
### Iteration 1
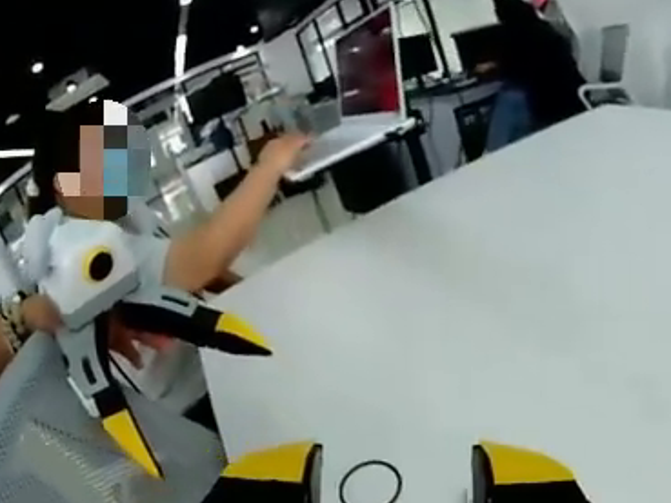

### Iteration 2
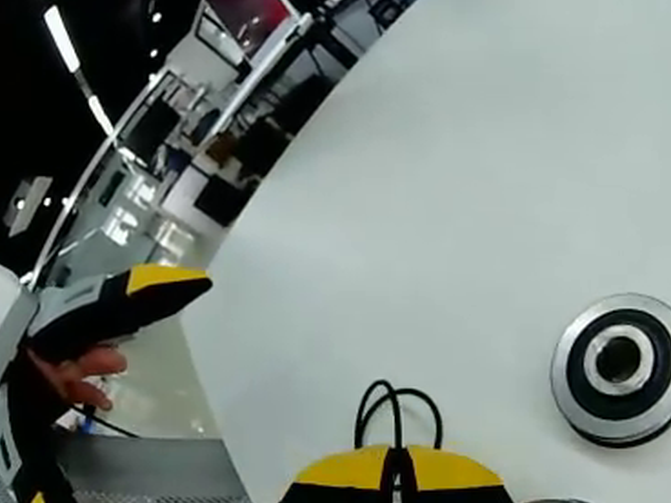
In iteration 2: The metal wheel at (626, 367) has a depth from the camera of 7.4 cm.
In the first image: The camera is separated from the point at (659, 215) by 34.7 cm.
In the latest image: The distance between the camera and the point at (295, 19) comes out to 55.4 cm.
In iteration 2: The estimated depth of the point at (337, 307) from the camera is 22.2 cm.
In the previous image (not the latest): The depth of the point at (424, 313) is 37.0 cm.
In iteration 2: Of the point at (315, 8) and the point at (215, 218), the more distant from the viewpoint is the point at (215, 218).
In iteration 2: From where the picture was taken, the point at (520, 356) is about 12.0 cm away.
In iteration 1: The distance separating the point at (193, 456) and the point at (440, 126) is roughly 209.6 cm.
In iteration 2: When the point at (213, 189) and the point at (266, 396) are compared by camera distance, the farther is the point at (213, 189).
